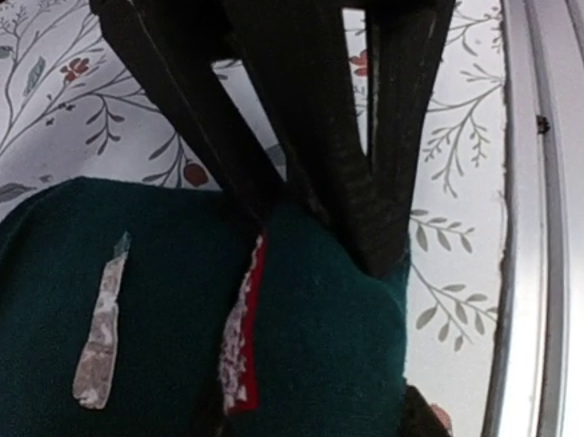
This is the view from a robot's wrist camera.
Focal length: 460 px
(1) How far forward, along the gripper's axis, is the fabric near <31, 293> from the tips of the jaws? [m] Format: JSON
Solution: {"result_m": 0.02}
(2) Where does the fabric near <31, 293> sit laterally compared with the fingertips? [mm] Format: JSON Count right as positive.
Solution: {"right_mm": -79}
